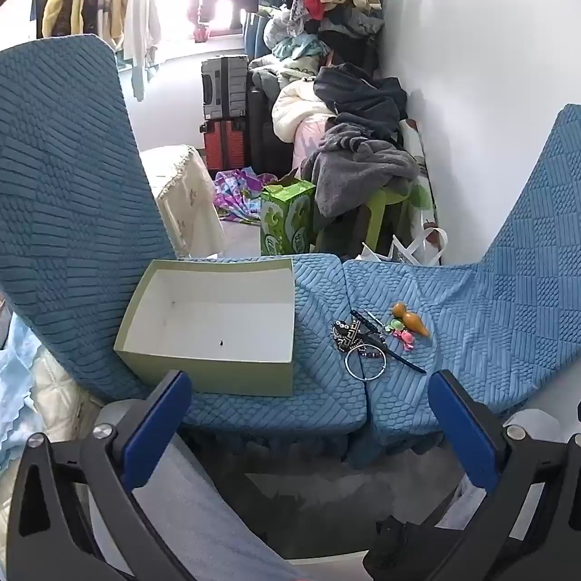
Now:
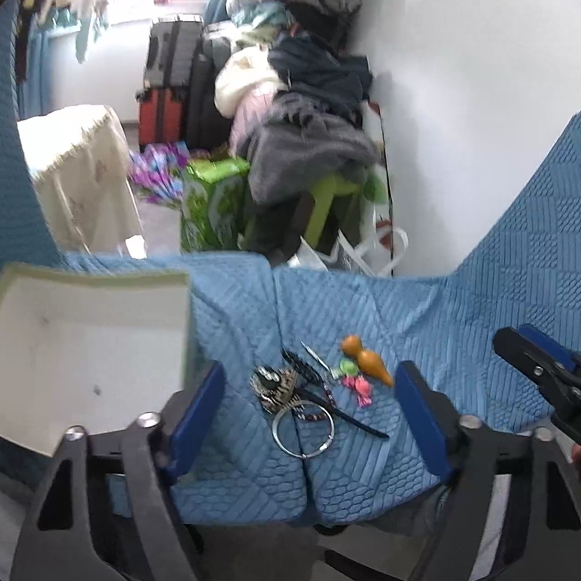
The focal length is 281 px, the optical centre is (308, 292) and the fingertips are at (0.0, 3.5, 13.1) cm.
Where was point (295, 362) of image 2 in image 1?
[360, 320]
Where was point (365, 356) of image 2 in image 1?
[409, 316]
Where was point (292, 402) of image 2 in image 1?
[358, 344]
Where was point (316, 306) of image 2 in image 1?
[374, 286]
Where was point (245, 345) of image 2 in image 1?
[325, 310]
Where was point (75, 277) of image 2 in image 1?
[207, 264]
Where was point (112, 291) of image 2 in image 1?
[235, 274]
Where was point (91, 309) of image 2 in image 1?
[213, 290]
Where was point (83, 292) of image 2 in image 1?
[211, 277]
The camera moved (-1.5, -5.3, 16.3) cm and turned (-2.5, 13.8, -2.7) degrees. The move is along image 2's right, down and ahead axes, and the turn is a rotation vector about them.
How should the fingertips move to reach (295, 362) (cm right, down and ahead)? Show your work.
In image 1: (360, 320)
Lens distortion: small
Without the rotation = (360, 320) rotated by (2.5, -13.8, 2.7) degrees = (291, 308)
Disparity in y = 308 - 362 = -54 px
Pixels from centre = 308 - 292 = 16 px
Depth = (focal length * move down - pixels from centre * move ahead) / disparity = (281 * (-5.3) - 16 * 16.3) / (-54) = (-1489.3 - 260.8) / (-54) = -1750.1 / (-54) = 32.4 cm
Right of the camera ~ -1.6 cm
Down from the camera ~ 8.3 cm
Offset = (right, down, depth) - fingertips = (-1.6, 8.3, 32.4) - (0.0, 3.5, 13.1) = (-1.6, 4.8, 19.3) cm
If I closed now, would that point be between the fingertips? no
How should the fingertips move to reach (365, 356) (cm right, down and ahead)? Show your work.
In image 1: (409, 316)
Lens distortion: small
Without the rotation = (409, 316) rotated by (2.5, -13.8, 2.7) degrees = (336, 306)
Disparity in y = 306 - 356 = -50 px
Pixels from centre = 306 - 292 = 14 px
Depth = (focal length * move down - pixels from centre * move ahead) / disparity = (281 * (-5.3) - 14 * 16.3) / (-50) = (-1489.3 - 228.2) / (-50) = -1717.5 / (-50) = 34.4 cm
Right of the camera ~ 7.2 cm
Down from the camera ~ 8.1 cm
Offset = (right, down, depth) - fingertips = (7.2, 8.1, 34.4) - (0.0, 3.5, 13.1) = (7.2, 4.6, 21.3) cm
If I closed now, would that point be between the fingertips? no
